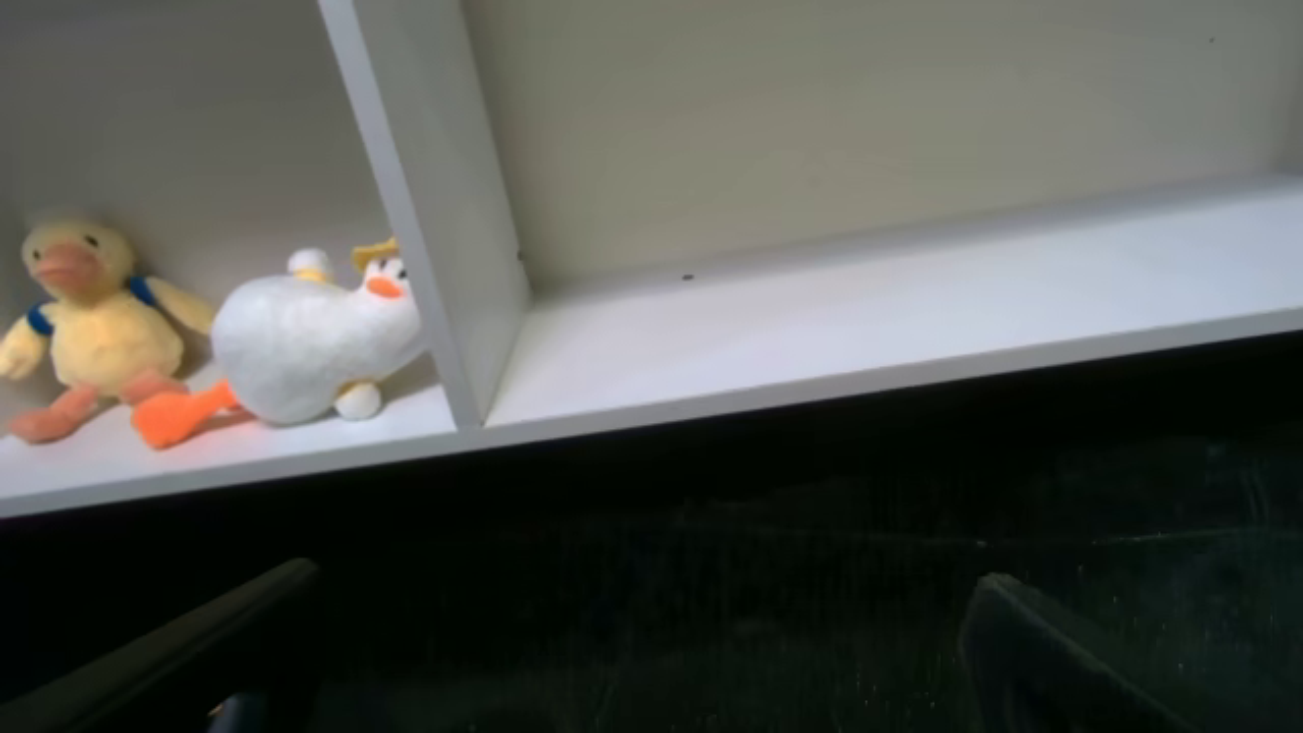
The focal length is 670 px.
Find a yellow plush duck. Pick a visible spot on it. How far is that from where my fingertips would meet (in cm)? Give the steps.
Where the fingertips would meet: at (650, 578), depth ≈ 9.9 cm
Yellow plush duck: at (82, 306), depth ≈ 39.0 cm
Forward = object depth - fingertip depth = 39.0 - 9.9 = 29.1 cm
Right of the fingertips ≈ -33.4 cm
Down from the fingertips ≈ -7.0 cm
Straight-line distance = √(forward² + right² + down²) = √(29.1² + (-33.4)² + (-7.0)²) = 44.8 cm
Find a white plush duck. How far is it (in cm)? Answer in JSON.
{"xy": [306, 347], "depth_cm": 32.4}
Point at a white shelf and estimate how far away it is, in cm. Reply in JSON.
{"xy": [856, 326], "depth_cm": 34.9}
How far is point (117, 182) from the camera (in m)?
0.420
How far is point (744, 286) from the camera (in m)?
0.422
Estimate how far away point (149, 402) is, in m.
0.350
